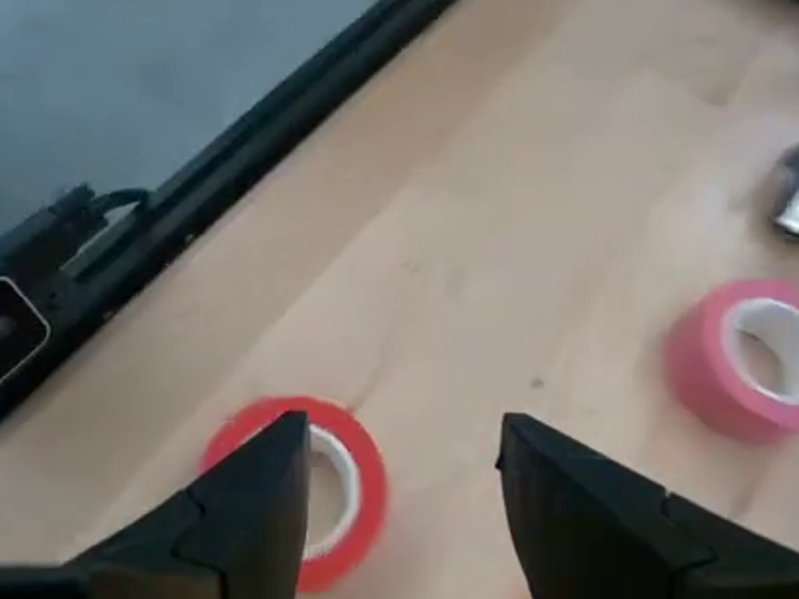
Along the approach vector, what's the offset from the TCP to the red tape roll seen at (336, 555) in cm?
6.2 centimetres
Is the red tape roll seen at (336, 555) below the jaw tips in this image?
Yes
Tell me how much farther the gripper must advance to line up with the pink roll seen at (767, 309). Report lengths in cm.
13.9 centimetres
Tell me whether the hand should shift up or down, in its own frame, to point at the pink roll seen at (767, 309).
Down
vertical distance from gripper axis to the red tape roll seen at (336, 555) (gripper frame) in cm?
Down by 7.7 centimetres
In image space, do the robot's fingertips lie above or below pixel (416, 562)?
Above
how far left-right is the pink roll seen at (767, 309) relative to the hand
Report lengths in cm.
Right by 15.3 centimetres
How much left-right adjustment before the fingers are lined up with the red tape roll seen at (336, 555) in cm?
Left by 1.6 centimetres
